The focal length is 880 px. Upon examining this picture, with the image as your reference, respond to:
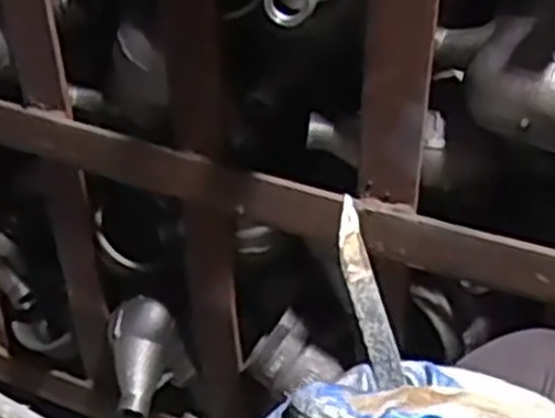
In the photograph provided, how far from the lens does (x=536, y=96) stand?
459mm

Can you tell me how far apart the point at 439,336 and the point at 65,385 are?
16.87 inches

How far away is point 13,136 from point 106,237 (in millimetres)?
106

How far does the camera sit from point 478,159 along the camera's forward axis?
1.757ft

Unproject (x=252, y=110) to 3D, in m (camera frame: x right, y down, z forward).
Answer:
(-0.016, -0.064, 0.577)

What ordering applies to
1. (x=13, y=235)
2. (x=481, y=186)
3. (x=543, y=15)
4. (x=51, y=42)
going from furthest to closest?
(x=13, y=235) > (x=51, y=42) > (x=481, y=186) > (x=543, y=15)

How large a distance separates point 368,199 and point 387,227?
0.022 meters

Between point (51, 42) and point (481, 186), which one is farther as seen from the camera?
point (51, 42)

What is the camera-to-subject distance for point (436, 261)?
1.815ft

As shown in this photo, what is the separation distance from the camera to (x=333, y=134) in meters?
0.555

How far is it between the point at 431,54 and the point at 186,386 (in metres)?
0.414

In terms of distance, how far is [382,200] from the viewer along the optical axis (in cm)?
55.4

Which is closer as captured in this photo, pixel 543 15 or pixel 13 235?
pixel 543 15

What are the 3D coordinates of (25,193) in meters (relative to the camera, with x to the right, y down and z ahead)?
(-0.228, -0.013, 0.809)

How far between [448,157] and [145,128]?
22.1 centimetres

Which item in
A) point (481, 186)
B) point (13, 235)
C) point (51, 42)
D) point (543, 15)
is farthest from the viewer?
point (13, 235)

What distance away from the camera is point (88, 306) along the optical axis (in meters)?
0.780

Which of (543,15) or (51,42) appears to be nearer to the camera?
(543,15)

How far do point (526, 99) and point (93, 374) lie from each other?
1.757 ft

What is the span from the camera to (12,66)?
63.9 centimetres

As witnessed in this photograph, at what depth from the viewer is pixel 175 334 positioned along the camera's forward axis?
742mm

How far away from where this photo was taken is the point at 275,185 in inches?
22.82

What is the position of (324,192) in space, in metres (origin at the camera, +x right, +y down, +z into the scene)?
(0.030, -0.011, 0.567)
